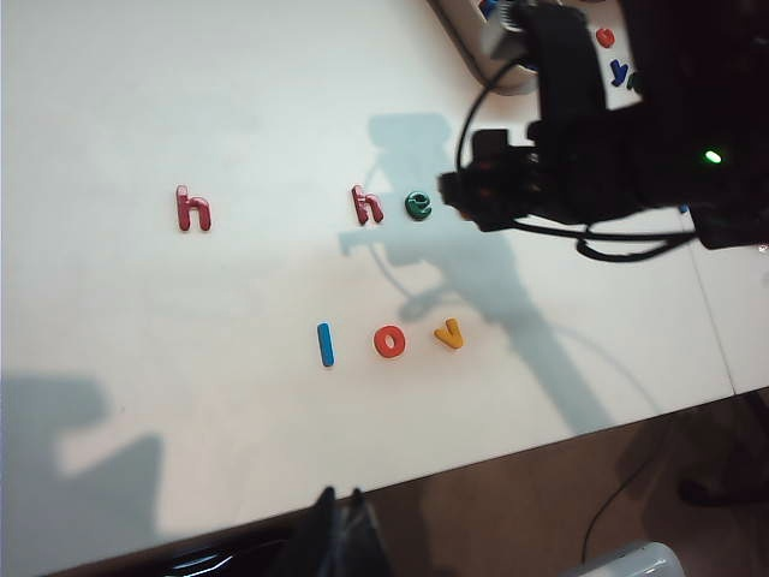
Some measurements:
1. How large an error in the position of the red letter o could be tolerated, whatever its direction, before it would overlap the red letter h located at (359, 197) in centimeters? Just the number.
8.6
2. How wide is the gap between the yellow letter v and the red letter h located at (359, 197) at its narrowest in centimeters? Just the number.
9.8
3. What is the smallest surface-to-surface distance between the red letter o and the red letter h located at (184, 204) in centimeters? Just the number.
14.3
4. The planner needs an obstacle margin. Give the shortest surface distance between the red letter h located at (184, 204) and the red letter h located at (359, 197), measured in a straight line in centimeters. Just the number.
11.2
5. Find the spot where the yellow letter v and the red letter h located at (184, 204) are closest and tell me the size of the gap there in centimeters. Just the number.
18.9
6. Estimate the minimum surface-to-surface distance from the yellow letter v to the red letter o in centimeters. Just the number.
2.8
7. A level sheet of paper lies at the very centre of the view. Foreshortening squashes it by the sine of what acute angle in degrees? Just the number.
62
